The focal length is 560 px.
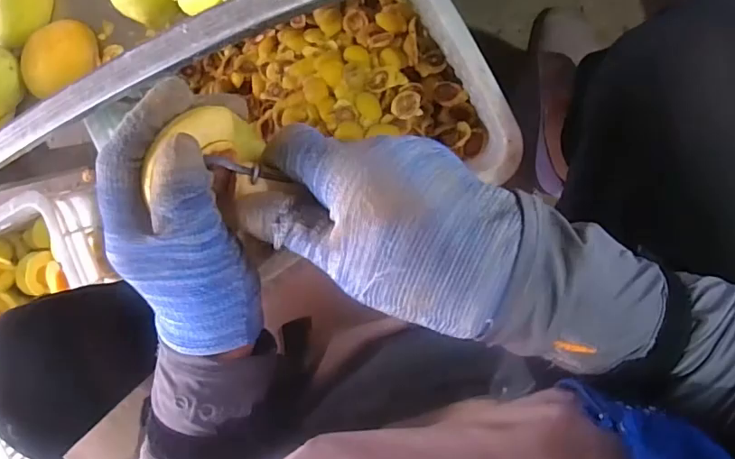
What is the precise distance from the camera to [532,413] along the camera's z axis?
0.761 ft

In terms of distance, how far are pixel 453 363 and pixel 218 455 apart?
16.0 centimetres

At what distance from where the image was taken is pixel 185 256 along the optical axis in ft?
0.78

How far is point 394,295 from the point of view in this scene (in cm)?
23.0

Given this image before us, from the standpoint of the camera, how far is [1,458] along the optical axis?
65.2 centimetres

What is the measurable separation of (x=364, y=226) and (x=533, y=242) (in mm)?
73

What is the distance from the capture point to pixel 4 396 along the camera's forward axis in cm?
33.4

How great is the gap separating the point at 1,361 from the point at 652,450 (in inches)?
16.68

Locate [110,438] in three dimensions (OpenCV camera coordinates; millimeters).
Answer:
(-184, 149, 348)

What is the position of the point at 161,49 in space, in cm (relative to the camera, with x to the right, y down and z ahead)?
(-11.8, -10.9, 30.0)

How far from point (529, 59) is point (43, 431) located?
0.68 m

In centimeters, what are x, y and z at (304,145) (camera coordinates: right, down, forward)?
(-2.7, -3.7, 23.6)

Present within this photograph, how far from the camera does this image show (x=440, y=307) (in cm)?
22.7

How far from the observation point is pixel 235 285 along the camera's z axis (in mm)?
253

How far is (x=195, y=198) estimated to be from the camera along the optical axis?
225 mm

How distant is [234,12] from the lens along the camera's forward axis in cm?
29.1
